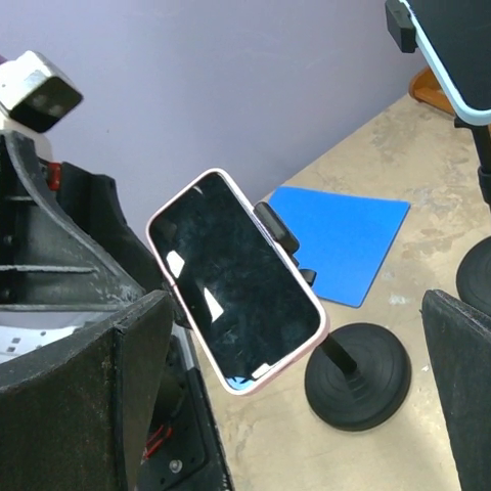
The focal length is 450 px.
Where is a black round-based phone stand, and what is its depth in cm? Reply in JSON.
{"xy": [358, 368], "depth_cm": 43.9}
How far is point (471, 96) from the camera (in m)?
0.226
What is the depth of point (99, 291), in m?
0.250
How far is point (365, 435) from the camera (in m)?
0.415
